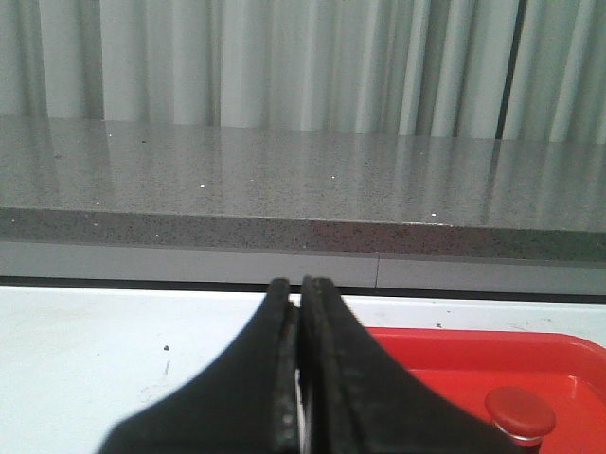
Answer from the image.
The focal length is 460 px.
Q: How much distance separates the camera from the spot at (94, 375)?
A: 404 mm.
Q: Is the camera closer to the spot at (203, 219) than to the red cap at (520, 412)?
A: No.
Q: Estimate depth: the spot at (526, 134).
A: 1162 mm.
